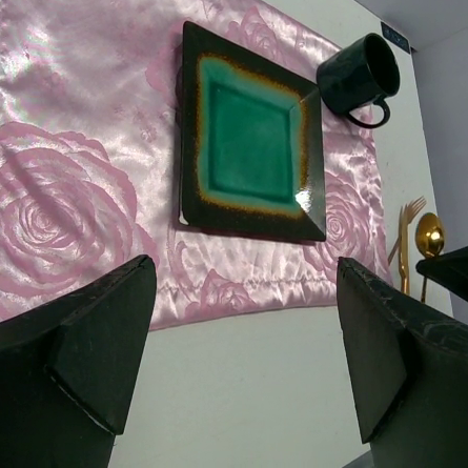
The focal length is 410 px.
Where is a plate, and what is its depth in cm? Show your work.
Location: (251, 139)
Endpoints: (252, 234), (255, 54)
Size in pixels = √((255 - 252)² + (234 - 54)²) = 180 px
Real size ≈ 20.5 cm
Depth = focal length × real size / size in pixels = 410 × 20.5 / 180 = 46.7 cm
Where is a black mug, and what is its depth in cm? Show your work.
Location: (362, 76)
Endpoints: (328, 107), (397, 66)
Size in pixels = √((397 - 328)² + (107 - 66)²) = 80 px
Real size ≈ 11.1 cm
Depth = focal length × real size / size in pixels = 410 × 11.1 / 80 = 56.9 cm
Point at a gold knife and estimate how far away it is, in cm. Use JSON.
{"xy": [404, 265], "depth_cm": 66.9}
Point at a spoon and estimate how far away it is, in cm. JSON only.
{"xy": [429, 237], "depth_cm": 50.2}
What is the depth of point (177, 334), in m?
0.375
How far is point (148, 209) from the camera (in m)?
0.370
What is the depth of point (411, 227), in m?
0.714
